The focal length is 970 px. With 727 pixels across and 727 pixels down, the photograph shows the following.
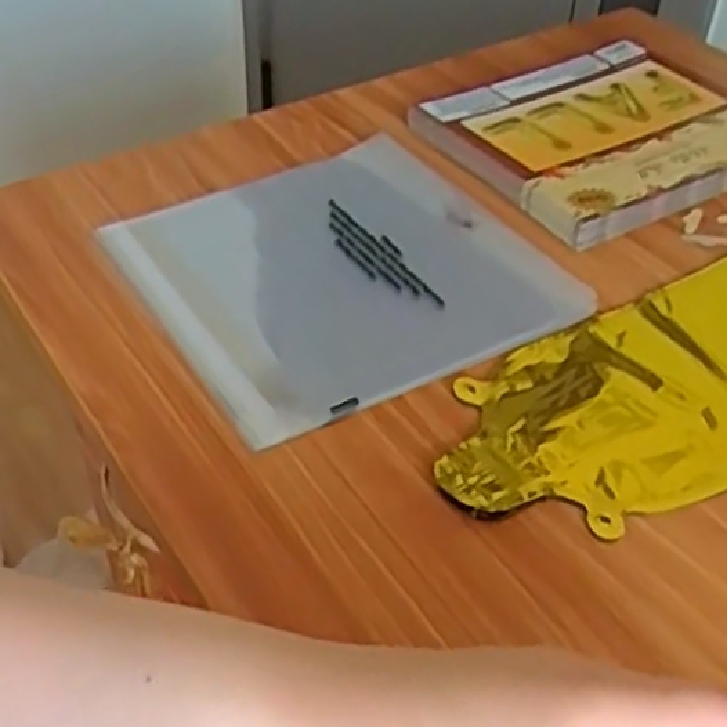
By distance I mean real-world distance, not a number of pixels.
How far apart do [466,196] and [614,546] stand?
0.246 m

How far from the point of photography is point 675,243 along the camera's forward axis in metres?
0.556

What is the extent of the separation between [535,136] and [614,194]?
0.081m

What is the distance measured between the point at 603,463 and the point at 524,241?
6.56 inches

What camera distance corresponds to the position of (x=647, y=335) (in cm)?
49.0

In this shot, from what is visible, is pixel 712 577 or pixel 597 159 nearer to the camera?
pixel 712 577

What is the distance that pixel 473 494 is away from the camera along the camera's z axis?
1.340ft

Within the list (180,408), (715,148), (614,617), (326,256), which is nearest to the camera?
(614,617)

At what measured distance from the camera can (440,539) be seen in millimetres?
395

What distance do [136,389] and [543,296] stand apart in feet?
0.699

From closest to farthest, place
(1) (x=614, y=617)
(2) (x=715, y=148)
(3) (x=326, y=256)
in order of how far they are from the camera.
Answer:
1. (1) (x=614, y=617)
2. (3) (x=326, y=256)
3. (2) (x=715, y=148)

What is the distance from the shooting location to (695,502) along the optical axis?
413mm

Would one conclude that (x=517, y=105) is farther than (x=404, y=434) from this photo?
Yes

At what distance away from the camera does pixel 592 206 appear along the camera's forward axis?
0.546m

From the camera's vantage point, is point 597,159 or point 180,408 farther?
point 597,159

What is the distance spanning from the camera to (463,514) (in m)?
0.402

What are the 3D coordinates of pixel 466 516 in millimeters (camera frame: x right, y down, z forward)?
(43, 63, 402)

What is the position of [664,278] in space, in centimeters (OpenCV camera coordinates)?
(16.2, -4.6, 53.1)

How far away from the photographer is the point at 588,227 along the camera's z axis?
541 millimetres

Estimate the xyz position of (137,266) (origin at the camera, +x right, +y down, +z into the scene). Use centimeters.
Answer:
(-12.8, -5.5, 54.7)

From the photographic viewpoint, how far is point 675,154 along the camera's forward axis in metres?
0.593

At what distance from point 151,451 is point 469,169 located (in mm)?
277

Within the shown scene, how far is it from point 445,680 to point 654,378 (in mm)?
248
